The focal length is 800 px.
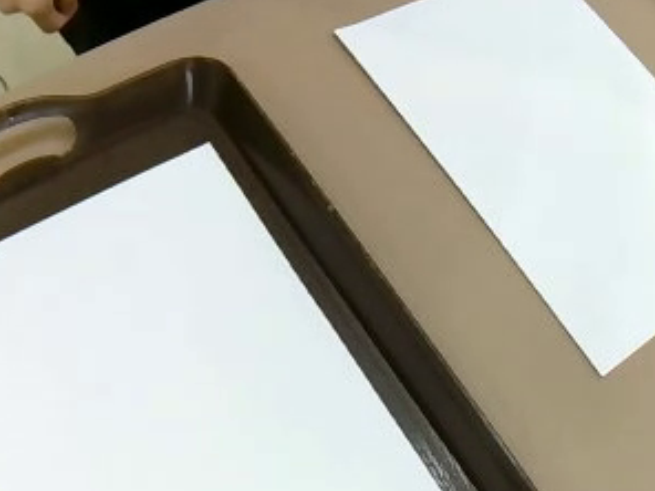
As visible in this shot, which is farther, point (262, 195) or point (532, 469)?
point (262, 195)

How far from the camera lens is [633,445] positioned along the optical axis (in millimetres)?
450

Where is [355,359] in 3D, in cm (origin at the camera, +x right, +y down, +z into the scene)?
(1.5, 6.4, 44.4)

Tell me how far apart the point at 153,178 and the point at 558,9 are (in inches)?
13.64

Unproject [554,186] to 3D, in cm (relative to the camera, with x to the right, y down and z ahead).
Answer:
(15.2, -4.1, 52.3)

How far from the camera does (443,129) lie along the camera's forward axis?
0.530m

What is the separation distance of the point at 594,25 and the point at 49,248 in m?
0.442

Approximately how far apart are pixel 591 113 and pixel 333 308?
0.832ft

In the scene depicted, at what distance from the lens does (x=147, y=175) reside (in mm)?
477

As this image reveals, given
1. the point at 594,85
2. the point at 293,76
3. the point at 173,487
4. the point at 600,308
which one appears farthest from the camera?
the point at 594,85

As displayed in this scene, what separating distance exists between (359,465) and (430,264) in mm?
133

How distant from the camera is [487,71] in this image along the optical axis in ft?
1.836

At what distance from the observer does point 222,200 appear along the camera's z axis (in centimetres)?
47.6

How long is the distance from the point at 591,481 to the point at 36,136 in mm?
396

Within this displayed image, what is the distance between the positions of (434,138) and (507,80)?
82mm

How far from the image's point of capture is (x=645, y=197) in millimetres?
534

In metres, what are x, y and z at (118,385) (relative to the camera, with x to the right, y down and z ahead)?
(-0.113, 0.074, 0.417)

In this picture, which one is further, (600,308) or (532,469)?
(600,308)

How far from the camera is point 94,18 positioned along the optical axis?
0.801 m

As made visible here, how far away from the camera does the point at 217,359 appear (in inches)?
17.01

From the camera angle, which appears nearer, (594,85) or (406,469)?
(406,469)

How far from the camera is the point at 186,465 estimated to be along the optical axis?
15.89 inches

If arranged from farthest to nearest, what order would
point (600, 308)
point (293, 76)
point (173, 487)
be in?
point (293, 76)
point (600, 308)
point (173, 487)
